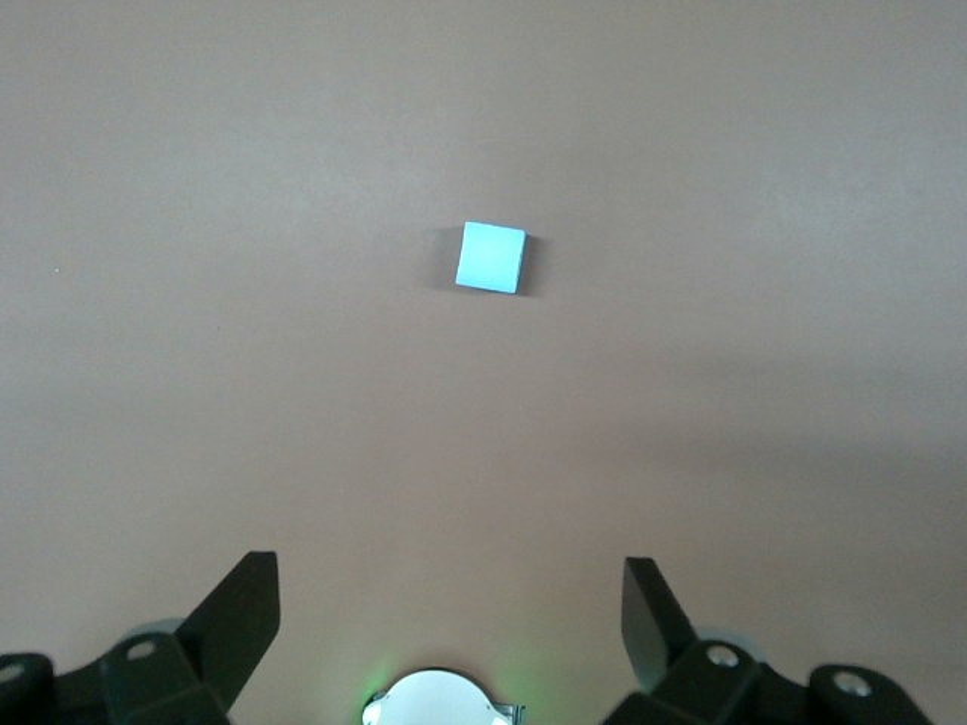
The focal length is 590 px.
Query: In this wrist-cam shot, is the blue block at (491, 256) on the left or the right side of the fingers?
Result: Looks like right.
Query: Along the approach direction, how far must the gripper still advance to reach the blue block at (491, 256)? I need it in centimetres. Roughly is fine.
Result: Close to 42 centimetres.
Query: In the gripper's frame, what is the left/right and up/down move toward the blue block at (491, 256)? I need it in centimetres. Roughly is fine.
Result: Go 1 centimetre right and 14 centimetres up.
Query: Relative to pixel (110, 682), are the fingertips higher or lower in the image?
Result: In the image, the fingertips appear higher than pixel (110, 682).
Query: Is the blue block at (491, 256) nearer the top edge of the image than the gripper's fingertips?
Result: Yes.
